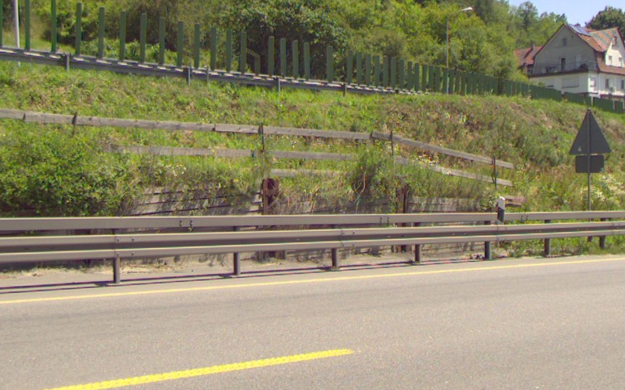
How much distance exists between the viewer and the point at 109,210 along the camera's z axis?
35.8 ft

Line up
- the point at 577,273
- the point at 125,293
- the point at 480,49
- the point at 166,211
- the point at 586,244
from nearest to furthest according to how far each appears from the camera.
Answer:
the point at 125,293, the point at 166,211, the point at 577,273, the point at 586,244, the point at 480,49

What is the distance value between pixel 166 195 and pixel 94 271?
215 cm

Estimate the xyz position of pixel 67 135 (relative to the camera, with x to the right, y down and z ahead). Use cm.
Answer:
(-404, -94, 1070)

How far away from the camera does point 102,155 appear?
1130 cm

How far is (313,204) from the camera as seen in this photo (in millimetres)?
13850

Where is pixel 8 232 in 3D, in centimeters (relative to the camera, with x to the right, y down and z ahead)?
(-477, 58, 1015)

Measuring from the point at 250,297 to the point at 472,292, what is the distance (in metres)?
2.98

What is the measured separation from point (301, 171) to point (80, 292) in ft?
21.6

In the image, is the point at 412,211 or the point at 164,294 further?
the point at 412,211

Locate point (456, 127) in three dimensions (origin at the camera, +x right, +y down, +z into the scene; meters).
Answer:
(5.11, -2.33, 24.81)

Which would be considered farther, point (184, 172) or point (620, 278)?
point (184, 172)

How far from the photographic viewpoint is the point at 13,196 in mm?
9976

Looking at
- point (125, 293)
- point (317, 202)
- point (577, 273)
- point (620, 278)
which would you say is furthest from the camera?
point (317, 202)

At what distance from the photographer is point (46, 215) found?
10.4 metres

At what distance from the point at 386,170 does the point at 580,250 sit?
4.43 meters

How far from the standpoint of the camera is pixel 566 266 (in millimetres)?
12286

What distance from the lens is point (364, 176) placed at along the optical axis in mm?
14619

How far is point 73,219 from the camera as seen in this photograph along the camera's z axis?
8.97 meters

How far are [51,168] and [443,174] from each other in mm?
10844

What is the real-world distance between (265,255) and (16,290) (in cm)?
568

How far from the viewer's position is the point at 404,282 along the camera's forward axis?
9.87 metres

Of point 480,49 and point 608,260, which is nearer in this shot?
point 608,260
